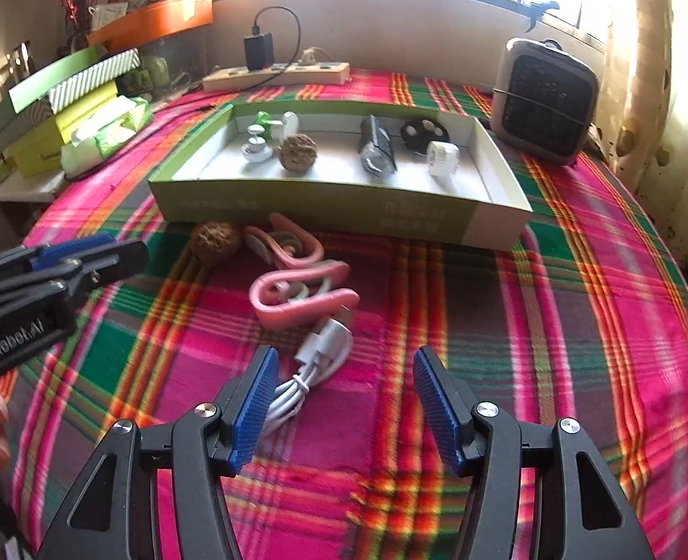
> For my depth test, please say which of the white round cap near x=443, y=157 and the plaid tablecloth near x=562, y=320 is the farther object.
The white round cap lies farther out.
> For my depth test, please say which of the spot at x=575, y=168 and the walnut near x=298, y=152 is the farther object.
The spot at x=575, y=168 lies farther out.
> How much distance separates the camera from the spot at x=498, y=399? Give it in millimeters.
Depth: 115 millimeters.
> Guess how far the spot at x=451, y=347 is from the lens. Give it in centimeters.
Roughly 13.2 centimeters from the viewpoint.
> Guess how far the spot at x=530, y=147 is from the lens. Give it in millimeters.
258 millimeters from the camera.
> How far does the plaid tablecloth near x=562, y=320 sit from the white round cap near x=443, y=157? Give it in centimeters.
roughly 14.0 centimeters
